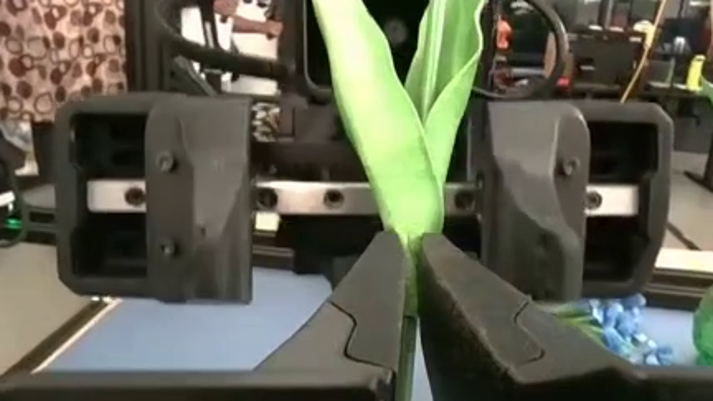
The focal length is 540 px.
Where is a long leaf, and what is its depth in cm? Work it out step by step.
Pixel: (380, 117)
Endpoints: (334, 84), (392, 60)
Span in pixels = √((392 − 334)² + (84 − 60)²) = 63 px
True span ≈ 1.5 cm
Depth = focal length × true span ÷ span in pixels = 540 × 1.5 ÷ 63 = 12.9 cm
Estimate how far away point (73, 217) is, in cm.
15.6
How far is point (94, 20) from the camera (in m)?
3.399
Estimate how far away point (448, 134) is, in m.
0.134
